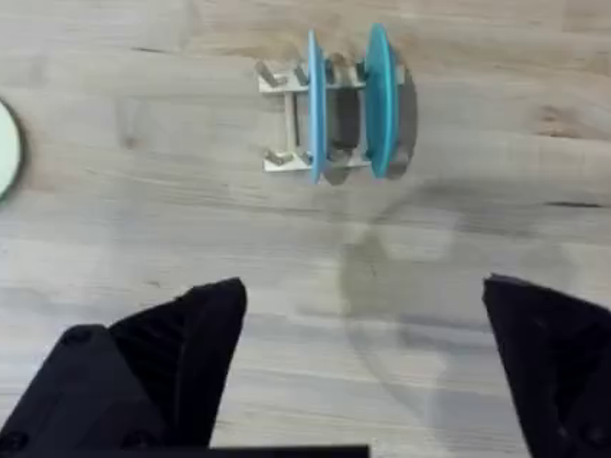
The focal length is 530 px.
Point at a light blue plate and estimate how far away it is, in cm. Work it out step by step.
Position in the image: (317, 62)
Edge pixels: (317, 39), (319, 177)
Apparent span = √((319 − 317)² + (177 − 39)²) = 138 px
Actual span ≈ 9.8 cm
Depth = focal length × actual span / apparent span = 530 × 9.8 / 138 = 37.6 cm
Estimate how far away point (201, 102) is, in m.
0.48
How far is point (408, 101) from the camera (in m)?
0.47
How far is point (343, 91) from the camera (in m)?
0.47
